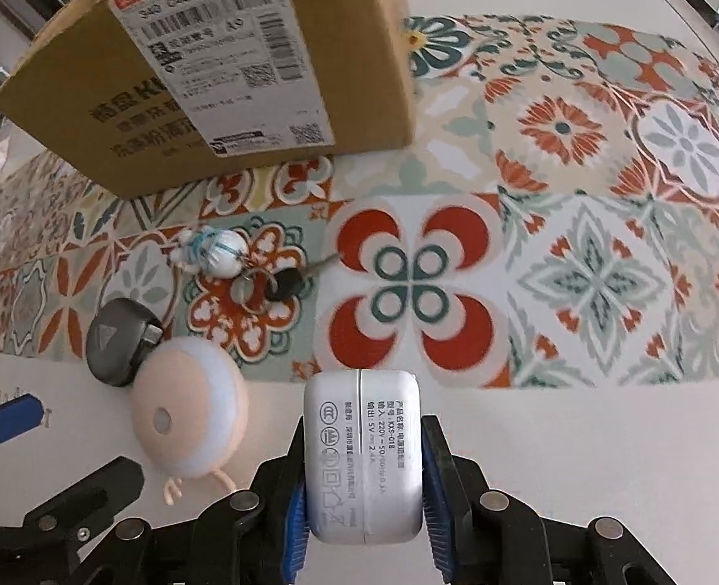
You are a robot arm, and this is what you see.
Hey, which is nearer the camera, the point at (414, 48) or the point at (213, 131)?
The point at (213, 131).
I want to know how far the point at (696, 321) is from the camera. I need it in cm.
~13.9 cm.
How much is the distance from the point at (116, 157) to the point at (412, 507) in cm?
~25.8 cm.
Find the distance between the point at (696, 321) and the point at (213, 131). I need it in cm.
~27.6 cm.
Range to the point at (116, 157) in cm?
~20.9 cm.
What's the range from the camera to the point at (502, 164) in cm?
~19.4 cm.
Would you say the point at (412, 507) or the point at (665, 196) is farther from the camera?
The point at (665, 196).
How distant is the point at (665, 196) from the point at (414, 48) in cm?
~19.8 cm.
